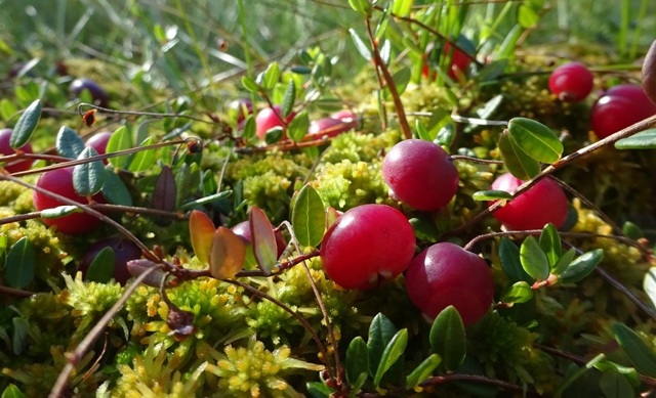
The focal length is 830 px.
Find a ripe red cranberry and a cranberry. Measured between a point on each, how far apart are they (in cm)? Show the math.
Ripe red cranberry: pixel (367, 247), depth ≈ 10.8 cm
Cranberry: pixel (450, 282), depth ≈ 10.8 cm
Difference in the image plane ≈ 1.2 cm
Depth difference = 10.8 − 10.8 = 0.0 cm
Distance = √(difference in the image plane² + depth difference²) = √(1.2² + 0.0²) = 1.2 cm
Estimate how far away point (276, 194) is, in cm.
14.0
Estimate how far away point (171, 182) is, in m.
0.130
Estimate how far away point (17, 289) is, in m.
0.120
